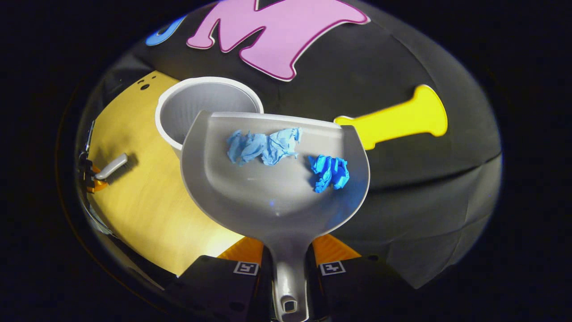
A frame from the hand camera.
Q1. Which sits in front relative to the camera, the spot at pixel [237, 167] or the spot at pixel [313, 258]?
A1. the spot at pixel [313, 258]

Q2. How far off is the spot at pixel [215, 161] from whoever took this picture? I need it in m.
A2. 0.158 meters

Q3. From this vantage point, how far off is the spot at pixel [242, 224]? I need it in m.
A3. 0.120 meters

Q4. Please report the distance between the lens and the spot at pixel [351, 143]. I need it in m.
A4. 0.183 meters

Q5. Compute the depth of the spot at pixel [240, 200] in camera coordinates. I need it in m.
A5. 0.147 meters

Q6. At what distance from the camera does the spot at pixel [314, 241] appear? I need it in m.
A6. 0.103 meters

